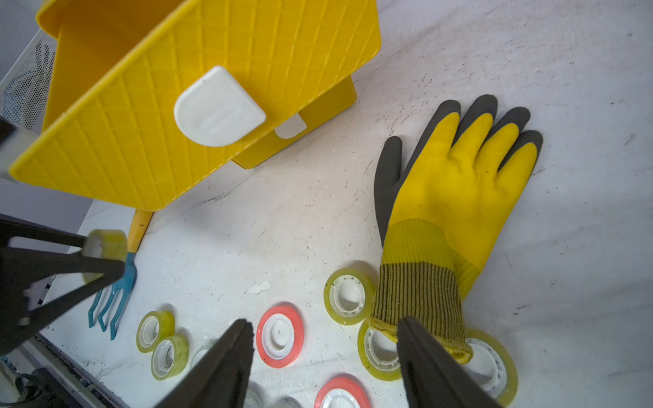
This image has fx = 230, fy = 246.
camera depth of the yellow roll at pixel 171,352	11.5in
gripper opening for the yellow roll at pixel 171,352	1.8in
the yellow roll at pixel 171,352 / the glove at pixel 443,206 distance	14.2in
